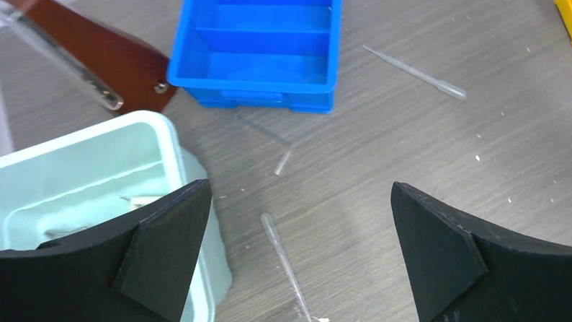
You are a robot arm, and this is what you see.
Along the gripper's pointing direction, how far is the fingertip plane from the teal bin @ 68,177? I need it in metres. 0.121 metres
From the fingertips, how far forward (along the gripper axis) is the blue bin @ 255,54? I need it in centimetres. 31.5 centimetres
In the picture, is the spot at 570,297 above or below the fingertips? below
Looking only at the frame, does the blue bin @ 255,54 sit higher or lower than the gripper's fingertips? higher
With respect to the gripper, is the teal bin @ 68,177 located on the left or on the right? left
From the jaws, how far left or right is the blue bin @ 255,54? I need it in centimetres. left 6.8 centimetres
